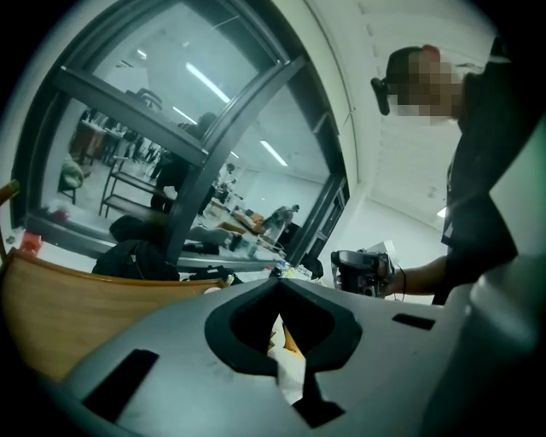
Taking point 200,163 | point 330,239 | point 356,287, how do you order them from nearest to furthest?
1. point 356,287
2. point 200,163
3. point 330,239

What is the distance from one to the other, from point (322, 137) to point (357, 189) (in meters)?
1.585

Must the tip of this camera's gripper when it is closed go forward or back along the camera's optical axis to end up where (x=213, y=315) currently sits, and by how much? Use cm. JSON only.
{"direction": "back", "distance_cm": 5.6}

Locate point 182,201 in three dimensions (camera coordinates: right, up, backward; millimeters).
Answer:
(-453, 75, -539)

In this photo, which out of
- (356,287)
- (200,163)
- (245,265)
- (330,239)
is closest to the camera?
(356,287)

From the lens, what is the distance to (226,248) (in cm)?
133.8

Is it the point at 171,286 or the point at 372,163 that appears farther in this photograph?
the point at 372,163

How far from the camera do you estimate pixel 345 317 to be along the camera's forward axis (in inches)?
2.05

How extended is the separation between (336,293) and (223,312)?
2.86 inches

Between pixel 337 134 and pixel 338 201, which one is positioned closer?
pixel 337 134

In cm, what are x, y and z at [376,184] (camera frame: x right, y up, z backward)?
(237.5, 75.1, -254.0)

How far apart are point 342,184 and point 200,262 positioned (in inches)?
82.85

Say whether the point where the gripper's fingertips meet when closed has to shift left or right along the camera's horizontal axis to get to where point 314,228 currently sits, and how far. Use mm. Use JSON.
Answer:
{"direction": "right", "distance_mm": 590}

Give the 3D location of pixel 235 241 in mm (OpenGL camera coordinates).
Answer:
(-462, -288, -1400)

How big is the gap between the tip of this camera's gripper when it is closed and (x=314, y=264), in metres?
2.169

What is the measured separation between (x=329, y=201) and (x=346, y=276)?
1.825 m

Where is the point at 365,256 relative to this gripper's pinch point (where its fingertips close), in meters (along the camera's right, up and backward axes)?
(0.172, -0.027, -0.112)

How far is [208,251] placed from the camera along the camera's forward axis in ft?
3.233

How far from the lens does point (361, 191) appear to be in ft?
7.900

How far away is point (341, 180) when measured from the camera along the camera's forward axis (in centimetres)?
185.6

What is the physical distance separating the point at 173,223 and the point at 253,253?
3.488ft

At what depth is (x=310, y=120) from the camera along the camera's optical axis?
3.961 ft

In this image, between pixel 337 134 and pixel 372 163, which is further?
pixel 372 163

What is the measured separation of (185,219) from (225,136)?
1.459ft

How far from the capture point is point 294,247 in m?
2.002

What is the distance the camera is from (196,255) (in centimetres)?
84.8

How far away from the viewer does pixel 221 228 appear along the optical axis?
137.7cm
